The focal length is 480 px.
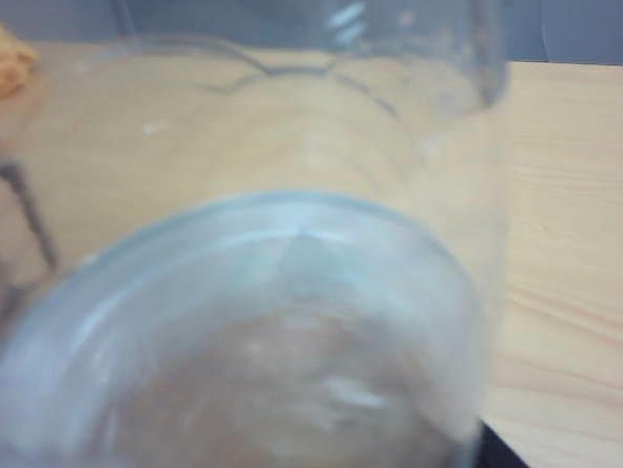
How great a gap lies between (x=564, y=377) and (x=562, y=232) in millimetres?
101

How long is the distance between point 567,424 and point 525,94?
32.5 cm

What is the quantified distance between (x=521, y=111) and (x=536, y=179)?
0.112m

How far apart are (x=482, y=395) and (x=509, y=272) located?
0.079 metres

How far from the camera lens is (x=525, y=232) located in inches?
10.69

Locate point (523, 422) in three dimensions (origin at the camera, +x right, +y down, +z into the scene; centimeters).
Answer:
(8.0, 7.1, 18.2)

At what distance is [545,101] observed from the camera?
40.5cm

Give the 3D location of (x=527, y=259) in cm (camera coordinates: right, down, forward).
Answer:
(11.4, 1.4, 25.3)

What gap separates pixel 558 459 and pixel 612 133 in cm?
27.1

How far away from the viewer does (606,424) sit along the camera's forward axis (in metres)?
0.177

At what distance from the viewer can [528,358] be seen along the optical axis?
0.671 ft

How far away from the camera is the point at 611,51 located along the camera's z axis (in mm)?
1390

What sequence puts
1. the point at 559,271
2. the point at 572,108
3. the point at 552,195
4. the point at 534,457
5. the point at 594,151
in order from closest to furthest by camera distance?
the point at 534,457 → the point at 559,271 → the point at 552,195 → the point at 594,151 → the point at 572,108

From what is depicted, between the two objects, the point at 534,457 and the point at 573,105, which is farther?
the point at 573,105

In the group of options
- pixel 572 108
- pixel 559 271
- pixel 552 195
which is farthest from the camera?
pixel 572 108

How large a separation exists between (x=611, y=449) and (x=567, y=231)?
5.15 inches

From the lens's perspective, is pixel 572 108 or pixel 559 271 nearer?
pixel 559 271

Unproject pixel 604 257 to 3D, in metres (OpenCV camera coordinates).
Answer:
(0.151, 0.012, 0.247)

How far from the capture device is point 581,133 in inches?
13.98

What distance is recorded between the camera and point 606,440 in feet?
0.567

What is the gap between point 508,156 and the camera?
1.128ft

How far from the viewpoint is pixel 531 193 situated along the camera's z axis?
302 mm
